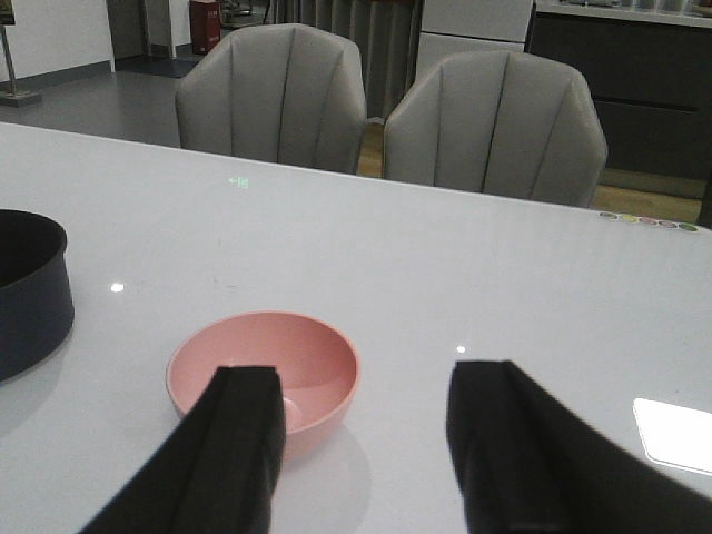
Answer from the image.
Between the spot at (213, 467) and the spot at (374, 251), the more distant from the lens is the spot at (374, 251).
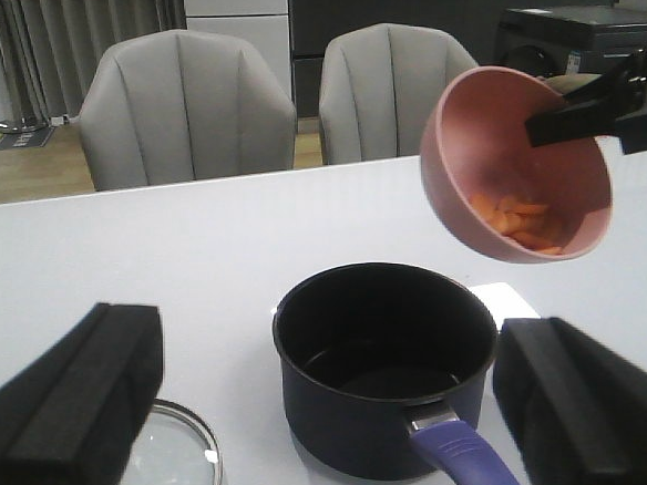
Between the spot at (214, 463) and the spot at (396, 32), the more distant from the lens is the spot at (396, 32).
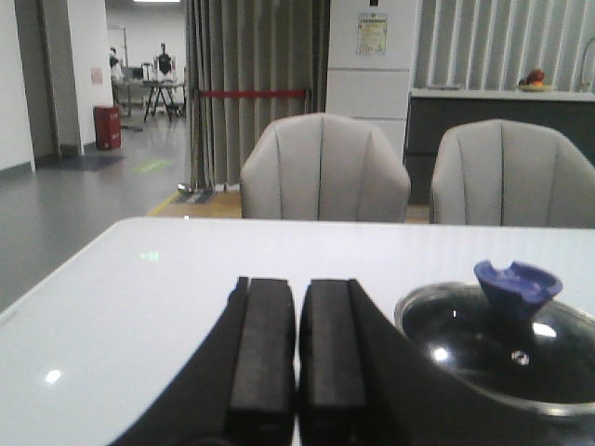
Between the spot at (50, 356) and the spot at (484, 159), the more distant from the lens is the spot at (484, 159).
